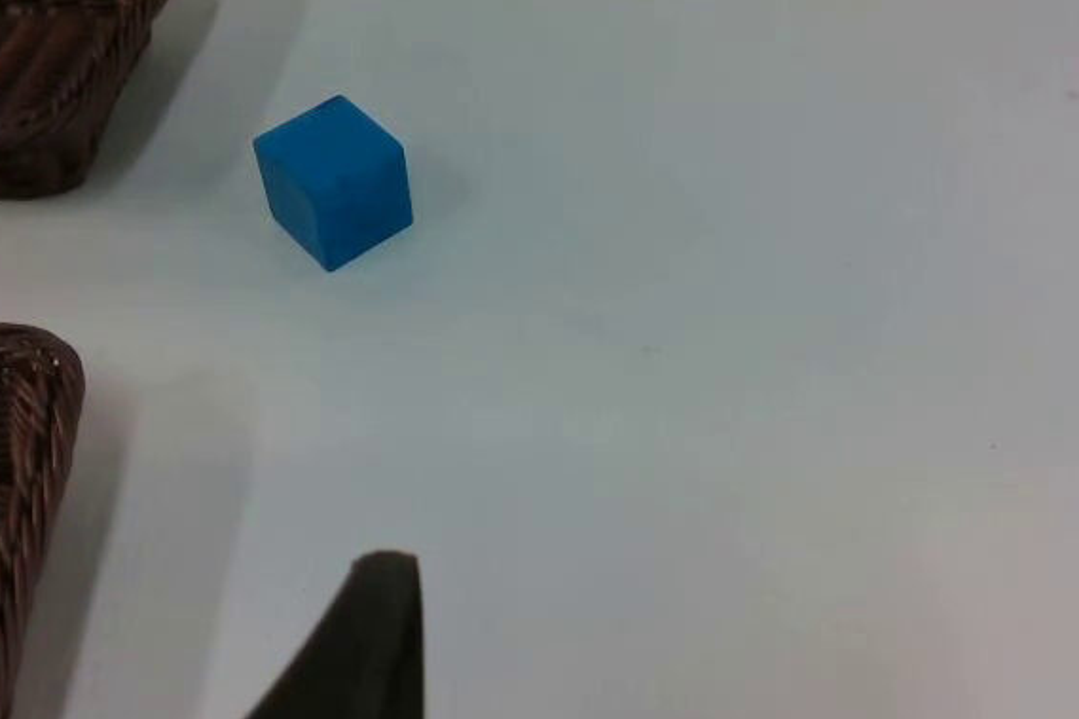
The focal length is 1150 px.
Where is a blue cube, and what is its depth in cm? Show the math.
Position in the image: (334, 179)
Edges: (304, 115), (370, 245)
Size in pixels = √((370 − 304)² + (245 − 115)²) = 146 px
Actual size ≈ 6.5 cm
Depth = focal length × actual size / size in pixels = 1150 × 6.5 / 146 = 51.2 cm
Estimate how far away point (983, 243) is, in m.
0.515
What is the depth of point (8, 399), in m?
0.431
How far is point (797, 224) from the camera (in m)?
0.529
